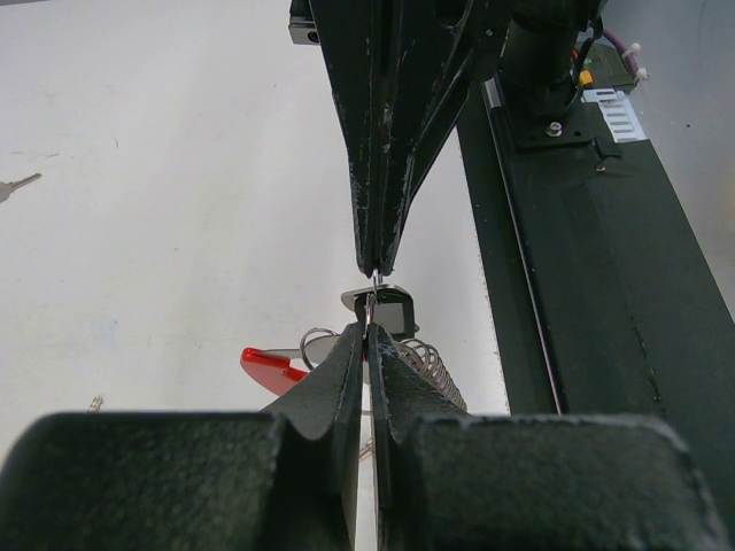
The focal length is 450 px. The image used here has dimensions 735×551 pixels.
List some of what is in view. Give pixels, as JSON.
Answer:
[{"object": "red band", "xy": [267, 365]}, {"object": "grey strap", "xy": [436, 373]}]

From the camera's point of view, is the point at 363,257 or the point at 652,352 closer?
the point at 363,257

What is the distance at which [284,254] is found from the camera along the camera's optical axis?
380mm

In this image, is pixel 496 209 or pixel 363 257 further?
pixel 496 209

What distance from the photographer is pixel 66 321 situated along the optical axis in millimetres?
368

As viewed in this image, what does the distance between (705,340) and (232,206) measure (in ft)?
1.275

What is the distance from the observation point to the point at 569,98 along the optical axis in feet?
1.372

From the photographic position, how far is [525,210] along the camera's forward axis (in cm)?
37.8

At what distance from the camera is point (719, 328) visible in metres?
0.314

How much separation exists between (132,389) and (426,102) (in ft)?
1.036

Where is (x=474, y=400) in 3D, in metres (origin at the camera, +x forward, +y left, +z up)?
(0.311, -0.073, -0.081)

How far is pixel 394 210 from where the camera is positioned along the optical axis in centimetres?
14.0

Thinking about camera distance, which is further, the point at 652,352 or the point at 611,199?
the point at 611,199

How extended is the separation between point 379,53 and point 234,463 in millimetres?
114

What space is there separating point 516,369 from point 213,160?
1.105 feet

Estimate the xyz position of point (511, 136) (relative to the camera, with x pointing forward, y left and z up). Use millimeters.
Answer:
(415, -131, 136)

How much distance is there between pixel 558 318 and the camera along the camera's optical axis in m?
0.331

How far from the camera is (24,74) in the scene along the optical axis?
53.4 cm
